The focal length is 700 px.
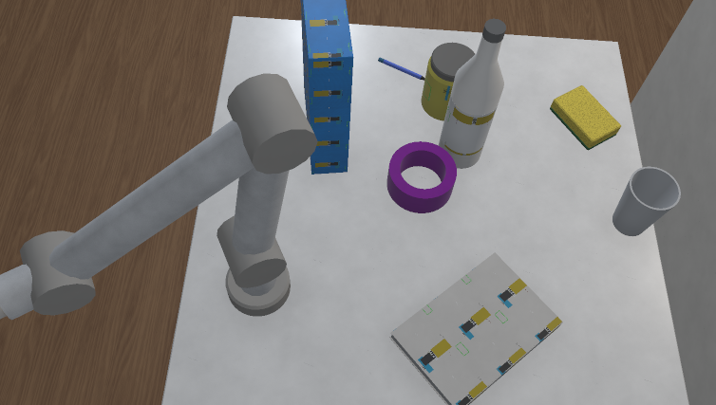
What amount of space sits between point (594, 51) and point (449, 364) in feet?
2.360

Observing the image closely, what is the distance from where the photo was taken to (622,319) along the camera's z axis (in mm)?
1071

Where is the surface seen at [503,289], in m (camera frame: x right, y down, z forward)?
(0.224, 0.135, 1.065)

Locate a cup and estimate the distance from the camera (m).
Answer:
[651,193], 1.125 m

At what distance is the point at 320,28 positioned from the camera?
96.4 centimetres

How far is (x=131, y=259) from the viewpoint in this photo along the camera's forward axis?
6.902ft

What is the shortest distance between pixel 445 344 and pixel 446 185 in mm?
261

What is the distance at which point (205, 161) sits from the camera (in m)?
0.749

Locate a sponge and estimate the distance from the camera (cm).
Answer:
[585,117], 123.5 cm

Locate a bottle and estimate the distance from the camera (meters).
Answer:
[474, 100], 1.043 meters

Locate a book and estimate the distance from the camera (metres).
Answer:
(475, 332), 1.028 metres

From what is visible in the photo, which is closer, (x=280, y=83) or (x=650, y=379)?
(x=280, y=83)

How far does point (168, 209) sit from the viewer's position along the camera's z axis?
78.2 cm

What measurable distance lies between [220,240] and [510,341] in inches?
17.57

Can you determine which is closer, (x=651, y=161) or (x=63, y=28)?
(x=651, y=161)

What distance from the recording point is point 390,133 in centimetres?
123.4

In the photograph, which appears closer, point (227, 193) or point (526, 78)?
point (227, 193)

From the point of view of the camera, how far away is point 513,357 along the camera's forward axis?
1011 millimetres

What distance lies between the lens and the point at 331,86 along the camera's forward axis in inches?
38.98

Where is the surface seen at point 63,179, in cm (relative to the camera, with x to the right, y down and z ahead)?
(-93.8, -7.2, 223.5)

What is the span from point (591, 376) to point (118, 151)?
5.767ft
